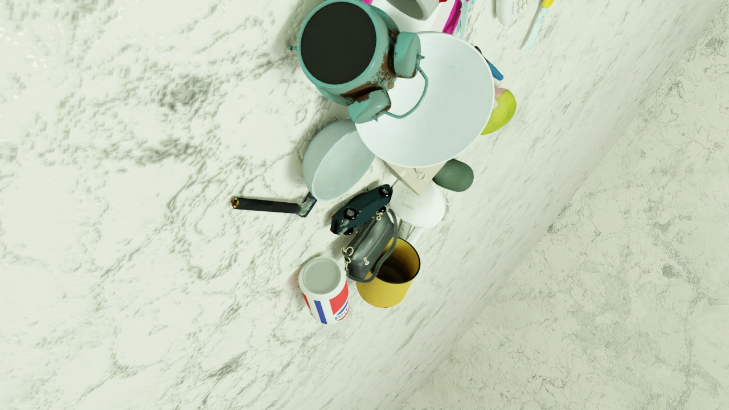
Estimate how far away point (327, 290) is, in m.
0.785
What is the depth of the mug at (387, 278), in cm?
93.5
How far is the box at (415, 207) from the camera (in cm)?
87.3
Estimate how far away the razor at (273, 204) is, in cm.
60.0
